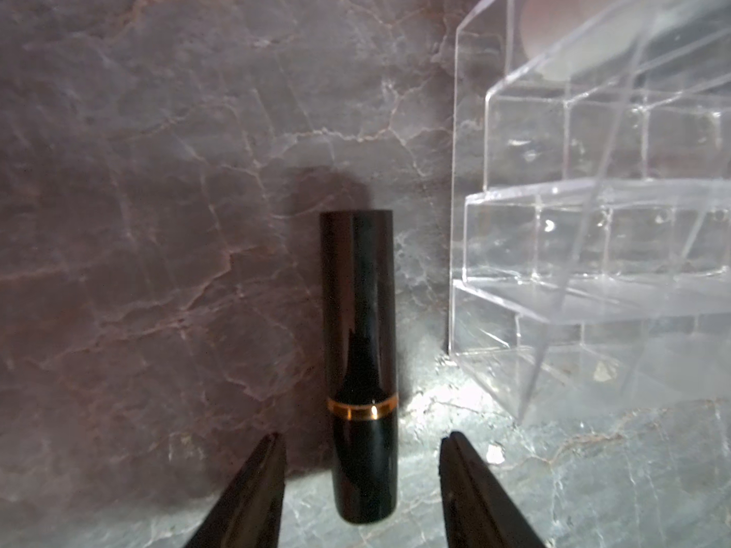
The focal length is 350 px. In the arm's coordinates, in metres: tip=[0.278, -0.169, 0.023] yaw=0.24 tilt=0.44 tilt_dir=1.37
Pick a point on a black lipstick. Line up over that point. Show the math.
Black lipstick: at (360, 331)
Where the gripper would land: (363, 449)
Offset right in the image ≈ -0.001 m
Offset up in the image ≈ 0.032 m
Image right, in the arm's axes = (cos(yaw), sin(yaw)) = (cos(0.24), sin(0.24)) = (0.971, 0.238)
Image up, in the arm's axes = (-sin(yaw), cos(yaw)) = (-0.238, 0.971)
Move = offset right × image right + offset up × image up = -0.001 × (0.971, 0.238) + 0.032 × (-0.238, 0.971) = (-0.009, 0.031) m
New position = tip + move = (0.278, -0.169) + (-0.009, 0.031) = (0.269, -0.138) m
Length of the move = √((-0.009)² + 0.031²) = 0.032 m
Lined up to begin with (within 0.02 m)? 0.032 ≥ 0.02, so no
